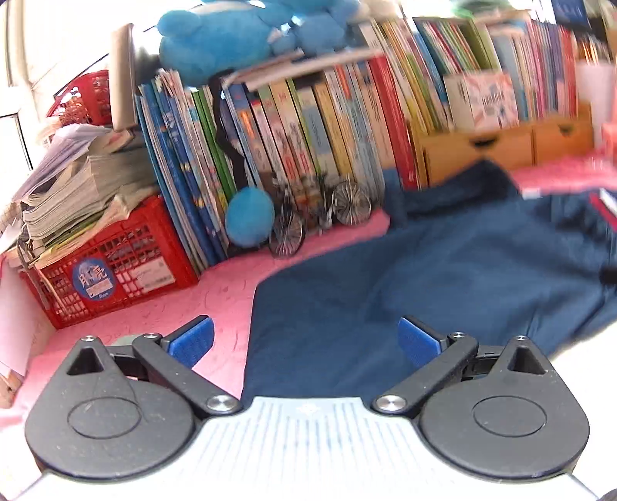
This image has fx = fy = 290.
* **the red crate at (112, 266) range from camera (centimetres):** 37
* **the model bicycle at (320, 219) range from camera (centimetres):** 40
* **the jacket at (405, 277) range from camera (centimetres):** 22
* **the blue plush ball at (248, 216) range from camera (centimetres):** 35
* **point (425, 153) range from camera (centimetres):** 37
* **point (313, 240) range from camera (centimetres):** 39
